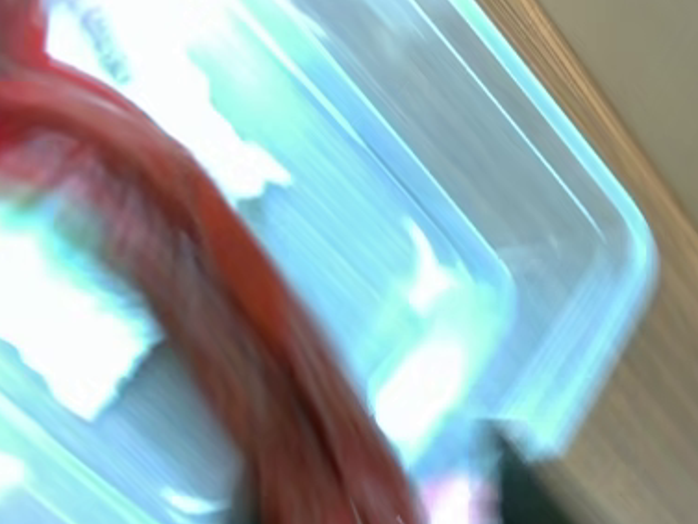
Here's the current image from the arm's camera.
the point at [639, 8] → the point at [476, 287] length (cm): 16.5
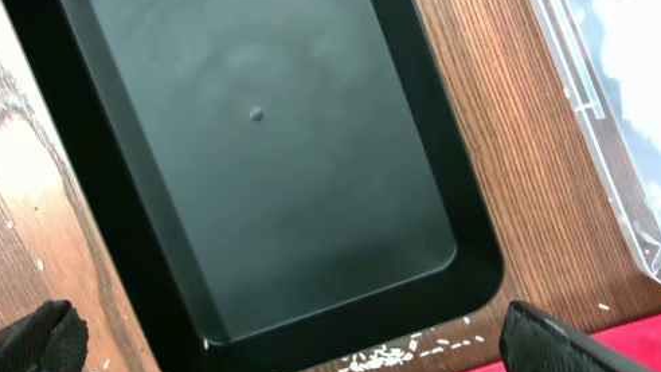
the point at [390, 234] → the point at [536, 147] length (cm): 9.9
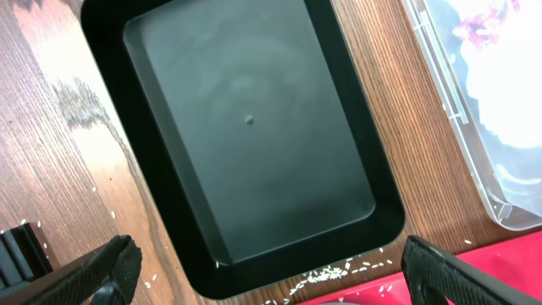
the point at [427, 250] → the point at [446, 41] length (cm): 22.4
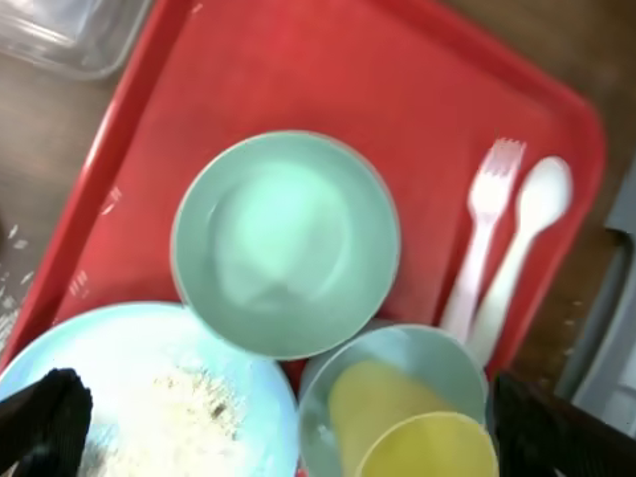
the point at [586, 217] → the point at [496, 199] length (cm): 8.3
